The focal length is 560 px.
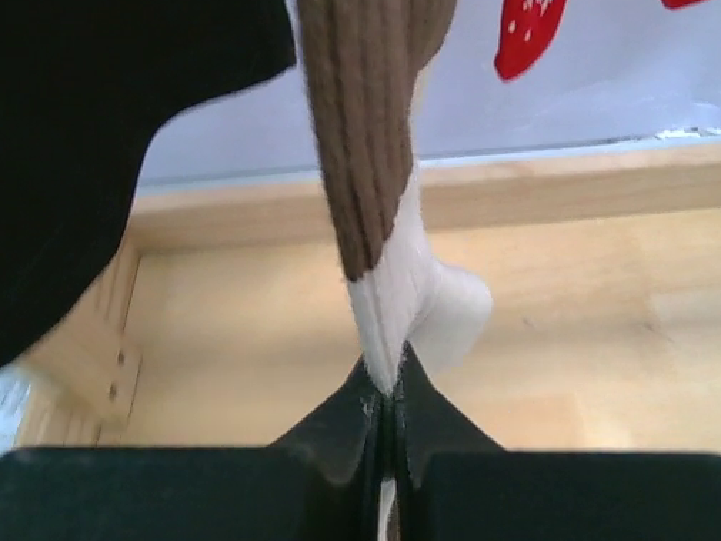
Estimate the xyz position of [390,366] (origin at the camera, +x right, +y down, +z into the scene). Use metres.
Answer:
(0.006, 0.020, 0.118)

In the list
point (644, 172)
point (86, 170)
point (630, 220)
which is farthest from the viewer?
point (630, 220)

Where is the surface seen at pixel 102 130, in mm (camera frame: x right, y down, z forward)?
(-85, -46, 191)

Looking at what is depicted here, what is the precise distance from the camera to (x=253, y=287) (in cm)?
38.2

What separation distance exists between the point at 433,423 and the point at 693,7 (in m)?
0.401

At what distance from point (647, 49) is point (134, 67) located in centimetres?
35.0

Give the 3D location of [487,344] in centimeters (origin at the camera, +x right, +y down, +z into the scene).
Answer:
(7.8, 4.5, 33.7)

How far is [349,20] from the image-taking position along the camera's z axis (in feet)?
0.236

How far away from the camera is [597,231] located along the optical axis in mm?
370

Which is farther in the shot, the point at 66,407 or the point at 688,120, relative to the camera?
the point at 688,120

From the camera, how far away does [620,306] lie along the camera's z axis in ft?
1.113

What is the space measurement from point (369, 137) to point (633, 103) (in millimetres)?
414

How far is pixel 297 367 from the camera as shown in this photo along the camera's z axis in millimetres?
346

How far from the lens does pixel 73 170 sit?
0.177 metres

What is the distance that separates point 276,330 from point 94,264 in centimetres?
18.2

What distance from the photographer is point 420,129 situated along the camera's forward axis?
439mm

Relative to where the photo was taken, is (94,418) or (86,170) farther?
(94,418)

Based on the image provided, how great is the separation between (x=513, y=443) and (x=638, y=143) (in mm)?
277

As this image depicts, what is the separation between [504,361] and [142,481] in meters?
0.315

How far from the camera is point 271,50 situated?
0.252 metres

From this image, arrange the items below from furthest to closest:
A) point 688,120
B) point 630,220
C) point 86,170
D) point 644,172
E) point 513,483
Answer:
1. point 688,120
2. point 630,220
3. point 644,172
4. point 86,170
5. point 513,483

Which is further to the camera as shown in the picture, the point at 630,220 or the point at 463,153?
the point at 463,153

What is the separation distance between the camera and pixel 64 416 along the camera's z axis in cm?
30.7
